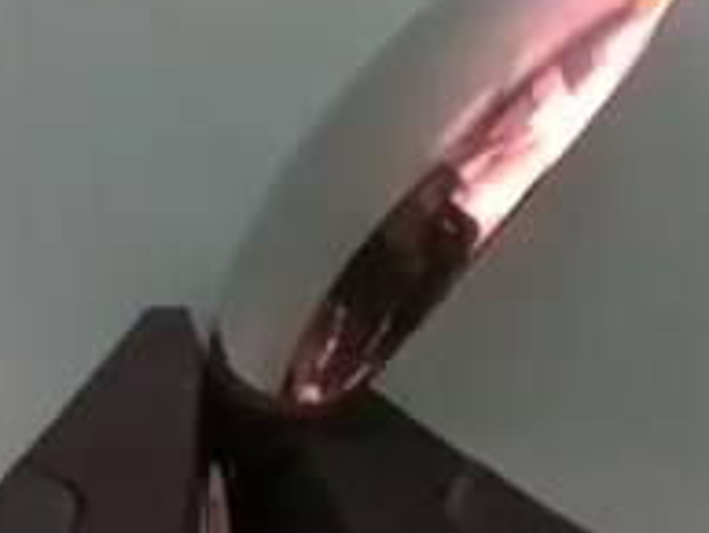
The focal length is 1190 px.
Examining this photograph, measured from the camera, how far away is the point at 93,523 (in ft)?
0.216

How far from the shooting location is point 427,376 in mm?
113

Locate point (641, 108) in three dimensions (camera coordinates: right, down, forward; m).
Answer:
(0.023, -0.013, 0.104)

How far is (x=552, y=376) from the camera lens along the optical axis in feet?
0.371

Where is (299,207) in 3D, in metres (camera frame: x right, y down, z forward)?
(-0.004, -0.004, 0.088)

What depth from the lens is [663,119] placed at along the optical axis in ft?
0.343

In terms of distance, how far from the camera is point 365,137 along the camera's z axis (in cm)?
8.7

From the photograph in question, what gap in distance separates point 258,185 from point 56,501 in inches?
1.70

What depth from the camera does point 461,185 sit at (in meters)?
0.084

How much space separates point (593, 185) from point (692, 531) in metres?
0.035

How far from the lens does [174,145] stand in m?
0.103

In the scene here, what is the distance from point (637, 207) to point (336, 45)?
0.029m

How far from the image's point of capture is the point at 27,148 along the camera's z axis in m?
0.103

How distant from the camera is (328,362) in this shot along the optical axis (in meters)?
0.087

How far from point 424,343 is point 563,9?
0.038 metres

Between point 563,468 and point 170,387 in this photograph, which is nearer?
point 170,387

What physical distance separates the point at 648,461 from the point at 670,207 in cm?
2.4

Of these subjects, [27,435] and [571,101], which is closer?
[571,101]

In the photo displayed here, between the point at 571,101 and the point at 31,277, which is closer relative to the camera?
the point at 571,101

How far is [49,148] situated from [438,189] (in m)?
0.038

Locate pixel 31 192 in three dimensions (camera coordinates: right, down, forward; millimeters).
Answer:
(-29, -6, 104)
